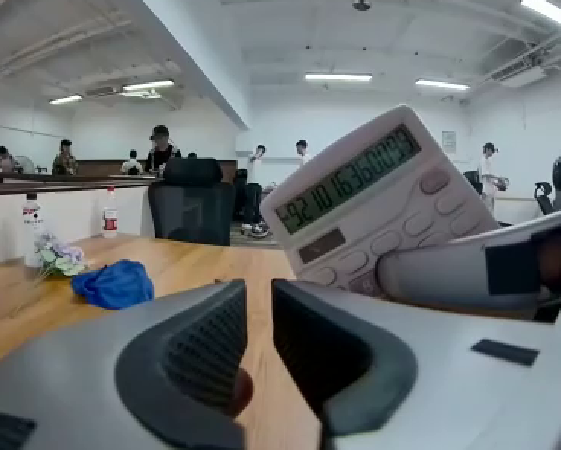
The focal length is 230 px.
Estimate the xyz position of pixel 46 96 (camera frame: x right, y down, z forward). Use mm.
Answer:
(-5638, -2766, 3275)

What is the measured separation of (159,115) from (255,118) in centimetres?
223.0

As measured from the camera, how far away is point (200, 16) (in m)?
1.601

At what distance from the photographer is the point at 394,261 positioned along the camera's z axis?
0.118 metres

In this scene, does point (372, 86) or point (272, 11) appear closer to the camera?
point (272, 11)

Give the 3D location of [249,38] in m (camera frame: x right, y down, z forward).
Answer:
(-0.454, -3.004, 2.925)

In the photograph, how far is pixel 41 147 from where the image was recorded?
3.496 m

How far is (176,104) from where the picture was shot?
14.292ft

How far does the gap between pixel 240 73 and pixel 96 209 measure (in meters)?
3.600

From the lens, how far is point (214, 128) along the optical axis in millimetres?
4610

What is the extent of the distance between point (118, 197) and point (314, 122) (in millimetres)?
4482

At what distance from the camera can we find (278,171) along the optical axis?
4845mm

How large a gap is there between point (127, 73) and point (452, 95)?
7.424 metres

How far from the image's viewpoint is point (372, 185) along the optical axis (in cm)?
13.1

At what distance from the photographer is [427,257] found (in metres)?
0.106

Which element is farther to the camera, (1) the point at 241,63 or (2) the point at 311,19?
(1) the point at 241,63

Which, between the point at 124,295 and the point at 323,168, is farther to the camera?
the point at 124,295

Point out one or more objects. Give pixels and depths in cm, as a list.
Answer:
- calculator (368,192): 13.3 cm
